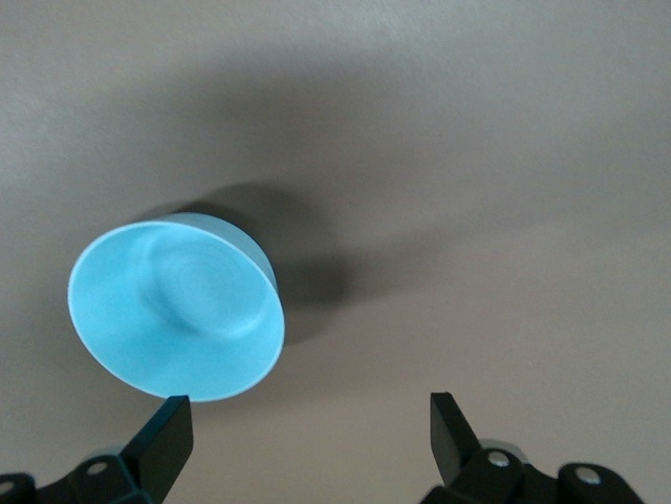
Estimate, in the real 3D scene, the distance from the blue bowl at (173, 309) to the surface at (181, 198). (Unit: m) 0.080 meters
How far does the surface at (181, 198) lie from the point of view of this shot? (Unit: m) 0.249 meters
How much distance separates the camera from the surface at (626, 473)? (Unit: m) 0.350 meters
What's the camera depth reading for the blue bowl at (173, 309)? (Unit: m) 0.280 meters
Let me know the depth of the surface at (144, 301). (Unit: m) 0.271 meters
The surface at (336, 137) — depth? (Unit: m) 0.233 meters
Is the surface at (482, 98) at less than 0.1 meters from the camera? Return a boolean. False
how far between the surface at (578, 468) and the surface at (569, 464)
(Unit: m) 0.002 meters
